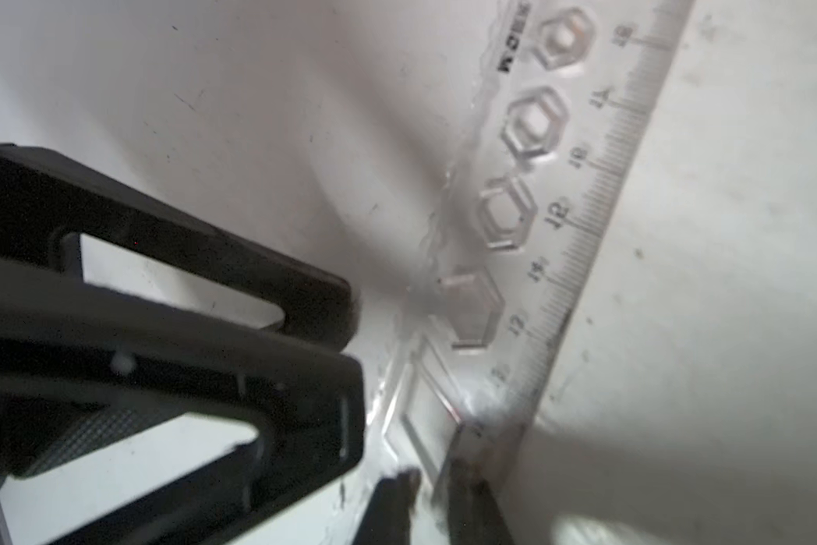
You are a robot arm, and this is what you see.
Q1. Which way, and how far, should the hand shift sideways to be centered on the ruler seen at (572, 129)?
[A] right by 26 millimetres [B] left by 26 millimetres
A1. A

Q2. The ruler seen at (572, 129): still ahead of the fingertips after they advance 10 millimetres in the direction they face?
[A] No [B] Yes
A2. B

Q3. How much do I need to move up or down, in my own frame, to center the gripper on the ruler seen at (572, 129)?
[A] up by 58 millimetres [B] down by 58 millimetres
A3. A

